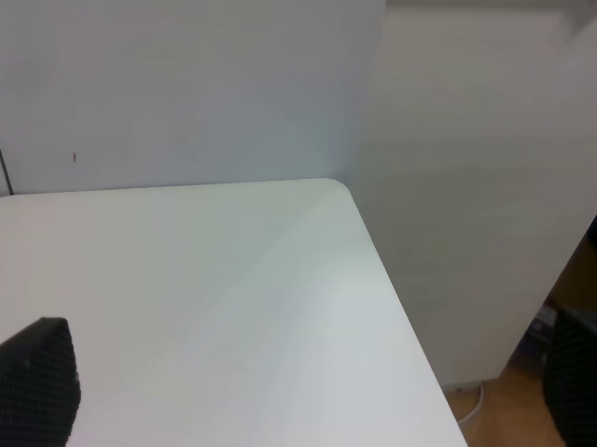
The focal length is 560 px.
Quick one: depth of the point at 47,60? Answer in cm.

55.6 cm.

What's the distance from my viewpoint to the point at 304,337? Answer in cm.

54.0 cm.

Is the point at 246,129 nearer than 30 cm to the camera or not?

No.

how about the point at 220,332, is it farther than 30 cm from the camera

Yes.

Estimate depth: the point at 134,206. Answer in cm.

66.2 cm.

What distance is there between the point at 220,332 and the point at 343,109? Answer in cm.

31.0 cm.

